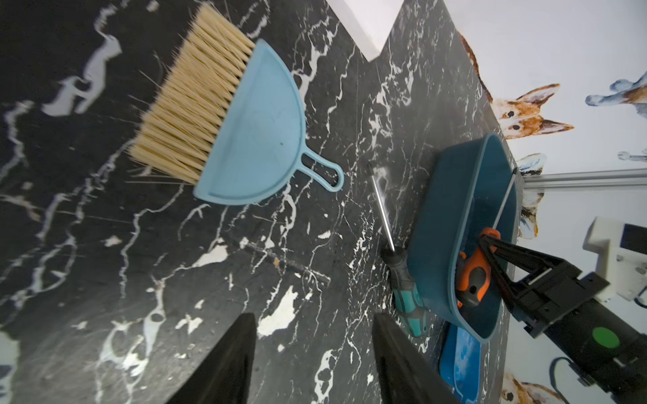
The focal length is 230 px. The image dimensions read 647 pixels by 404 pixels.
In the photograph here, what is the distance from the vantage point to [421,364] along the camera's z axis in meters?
0.07

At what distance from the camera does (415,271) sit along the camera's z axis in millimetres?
266

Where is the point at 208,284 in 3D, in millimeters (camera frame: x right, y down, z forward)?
(-75, 56, 157)

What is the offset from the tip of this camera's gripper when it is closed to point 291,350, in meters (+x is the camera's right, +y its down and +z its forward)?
(-0.022, 0.072, 0.099)

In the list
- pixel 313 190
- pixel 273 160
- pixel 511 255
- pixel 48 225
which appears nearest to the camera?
pixel 48 225

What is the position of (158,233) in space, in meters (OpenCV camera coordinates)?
(-0.098, 0.021, 0.140)

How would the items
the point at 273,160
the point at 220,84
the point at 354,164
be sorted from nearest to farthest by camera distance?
the point at 220,84
the point at 273,160
the point at 354,164

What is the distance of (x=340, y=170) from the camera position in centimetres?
22.3

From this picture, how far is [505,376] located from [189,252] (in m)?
0.78

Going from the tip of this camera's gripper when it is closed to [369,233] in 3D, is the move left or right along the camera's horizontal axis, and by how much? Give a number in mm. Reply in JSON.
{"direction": "right", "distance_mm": 59}

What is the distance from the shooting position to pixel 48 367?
4.46 inches

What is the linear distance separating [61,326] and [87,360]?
0.02 metres

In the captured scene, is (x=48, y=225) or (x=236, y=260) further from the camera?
(x=236, y=260)

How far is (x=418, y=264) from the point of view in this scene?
265 mm

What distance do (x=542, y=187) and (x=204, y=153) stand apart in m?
0.91

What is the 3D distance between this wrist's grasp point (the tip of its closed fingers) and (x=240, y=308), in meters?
0.10

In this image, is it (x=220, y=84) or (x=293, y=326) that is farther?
(x=293, y=326)

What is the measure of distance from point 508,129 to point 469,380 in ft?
1.76

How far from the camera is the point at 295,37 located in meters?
0.20

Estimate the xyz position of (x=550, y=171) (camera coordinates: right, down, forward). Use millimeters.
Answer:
(656, -70, 631)

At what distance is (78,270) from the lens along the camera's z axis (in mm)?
120

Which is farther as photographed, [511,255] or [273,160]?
[511,255]

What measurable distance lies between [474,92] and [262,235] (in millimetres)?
493

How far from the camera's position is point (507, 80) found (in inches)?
18.64

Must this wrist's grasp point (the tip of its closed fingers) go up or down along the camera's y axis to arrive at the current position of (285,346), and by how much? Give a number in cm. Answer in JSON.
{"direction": "down", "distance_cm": 6.7}

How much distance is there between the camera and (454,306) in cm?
23.1

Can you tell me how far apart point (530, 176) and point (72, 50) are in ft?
3.08
